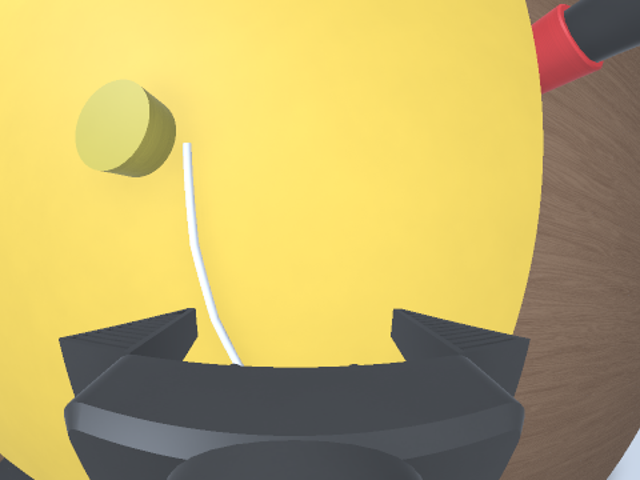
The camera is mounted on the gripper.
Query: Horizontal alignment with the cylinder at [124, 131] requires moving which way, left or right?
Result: left
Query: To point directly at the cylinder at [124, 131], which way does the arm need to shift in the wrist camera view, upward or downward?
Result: up
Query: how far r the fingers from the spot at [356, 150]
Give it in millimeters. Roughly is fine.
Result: 123 mm
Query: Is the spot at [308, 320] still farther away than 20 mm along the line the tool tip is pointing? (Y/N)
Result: Y
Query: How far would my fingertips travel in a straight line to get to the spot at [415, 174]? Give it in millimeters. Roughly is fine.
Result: 134 mm
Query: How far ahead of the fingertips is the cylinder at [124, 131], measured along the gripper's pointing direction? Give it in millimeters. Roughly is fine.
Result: 5 mm
